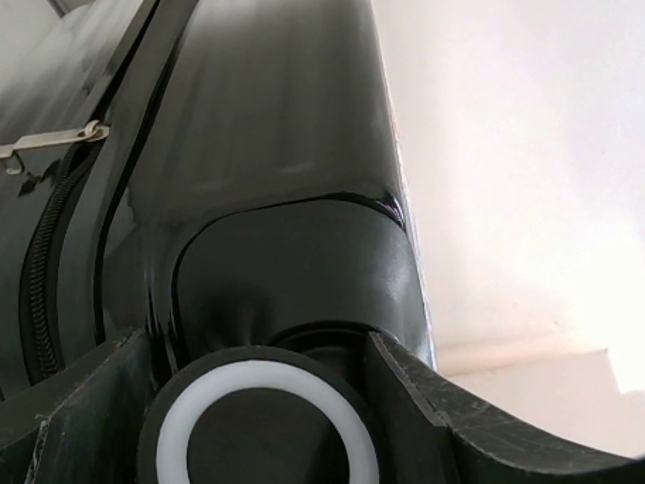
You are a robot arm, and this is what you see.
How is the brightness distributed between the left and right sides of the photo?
The right side is very bright and partly overexposed, whereas the left side is considerably darker.

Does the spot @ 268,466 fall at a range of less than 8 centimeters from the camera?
No

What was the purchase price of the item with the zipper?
The price of the item cannot be determined from this photo.

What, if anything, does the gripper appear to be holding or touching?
Possibly a round black part with a pale ring

